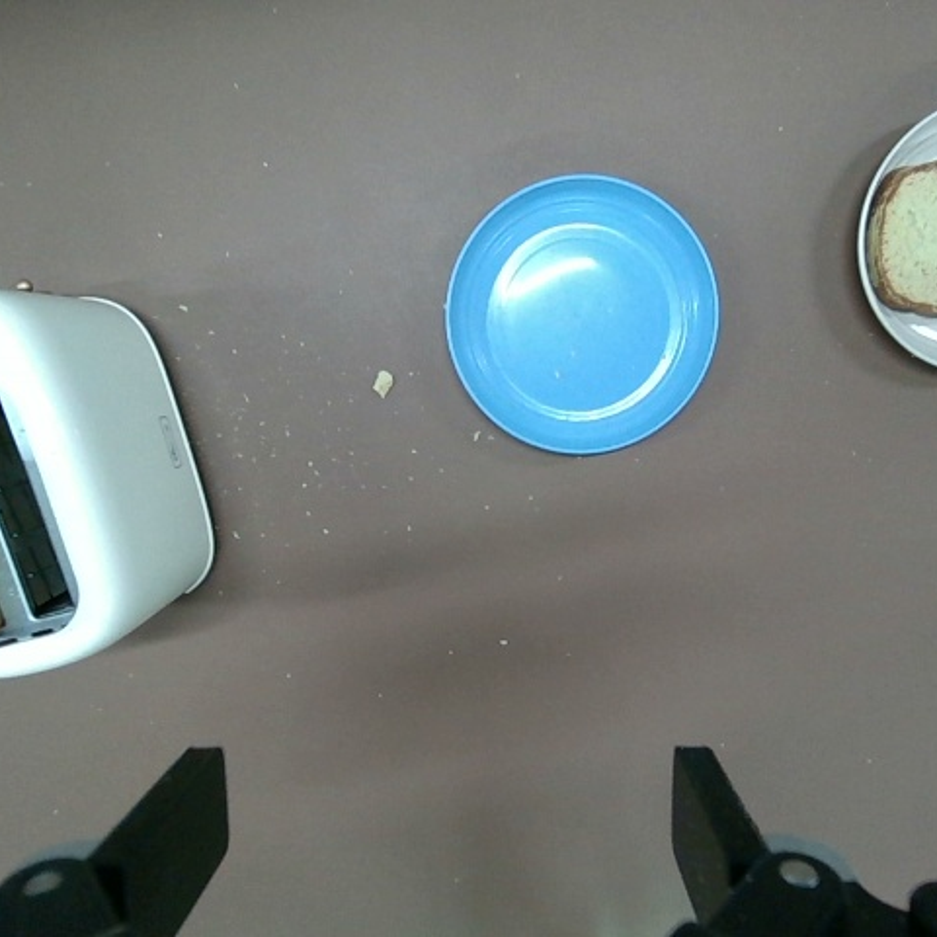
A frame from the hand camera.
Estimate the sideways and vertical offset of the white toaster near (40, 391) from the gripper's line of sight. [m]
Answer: Needs 0.24 m left and 0.09 m up to point at the white toaster.
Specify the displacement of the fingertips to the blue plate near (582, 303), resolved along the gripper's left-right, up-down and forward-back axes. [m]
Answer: 0.07 m right, 0.16 m up and 0.41 m forward from the fingertips.
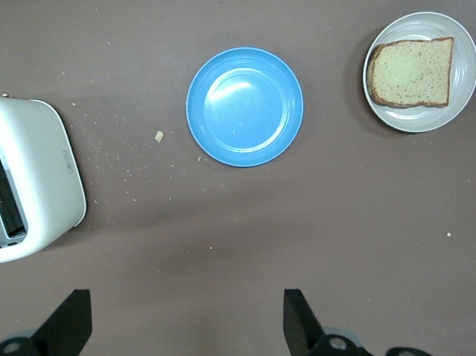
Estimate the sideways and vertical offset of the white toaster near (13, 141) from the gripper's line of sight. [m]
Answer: Needs 0.24 m left and 0.08 m up to point at the white toaster.
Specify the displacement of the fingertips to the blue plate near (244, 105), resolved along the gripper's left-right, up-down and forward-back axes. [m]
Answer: 0.07 m right, 0.14 m up and 0.41 m forward from the fingertips.
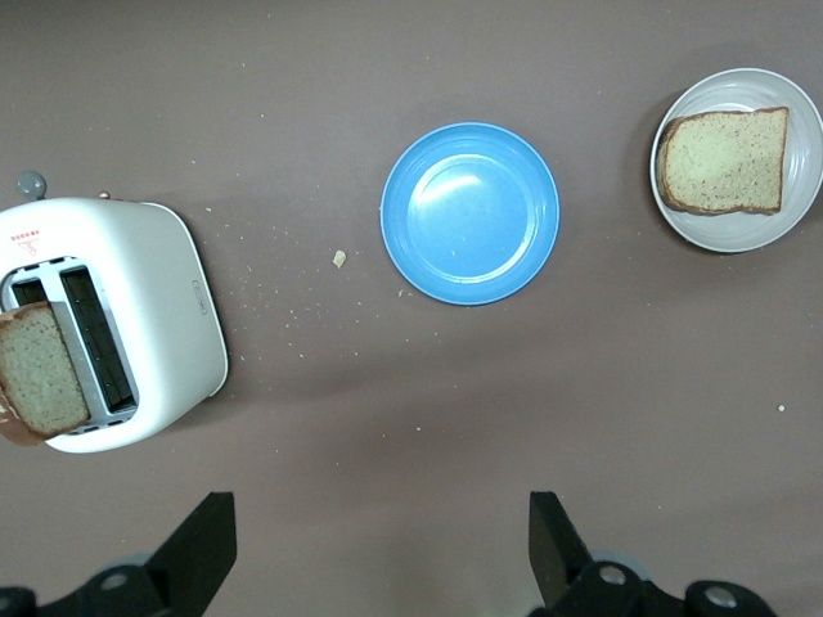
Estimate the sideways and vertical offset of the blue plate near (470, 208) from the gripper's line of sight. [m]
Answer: Needs 0.07 m right and 0.15 m up to point at the blue plate.
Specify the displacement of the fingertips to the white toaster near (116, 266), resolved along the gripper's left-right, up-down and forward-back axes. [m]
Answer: 0.24 m left, 0.08 m up and 0.26 m forward from the fingertips.
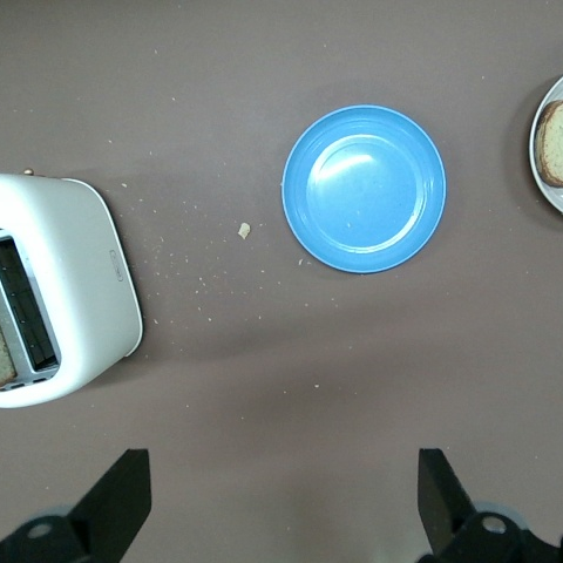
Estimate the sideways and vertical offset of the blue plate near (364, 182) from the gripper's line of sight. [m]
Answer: Needs 0.07 m right and 0.16 m up to point at the blue plate.
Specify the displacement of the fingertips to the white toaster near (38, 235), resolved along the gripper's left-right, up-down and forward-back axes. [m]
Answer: 0.24 m left, 0.09 m up and 0.26 m forward from the fingertips.
